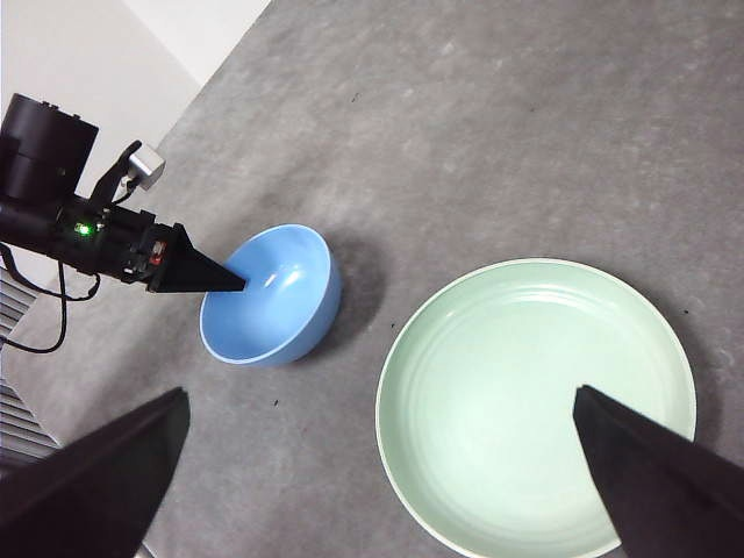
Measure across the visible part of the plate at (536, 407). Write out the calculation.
Actual size ≈ 19.6 cm
Edge pixels: (376, 408), (695, 408)
Size in pixels = 695 - 376 = 319 px
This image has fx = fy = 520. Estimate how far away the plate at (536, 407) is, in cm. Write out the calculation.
Distance = focal length * actual size / size in pixels = 520 * 19.6 / 319 = 31.9 cm
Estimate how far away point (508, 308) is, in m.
0.388
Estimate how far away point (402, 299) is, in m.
0.446
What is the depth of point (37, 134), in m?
0.367
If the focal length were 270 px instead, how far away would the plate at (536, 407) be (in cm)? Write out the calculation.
Distance = focal length * actual size / size in pixels = 270 * 19.6 / 319 = 16.6 cm
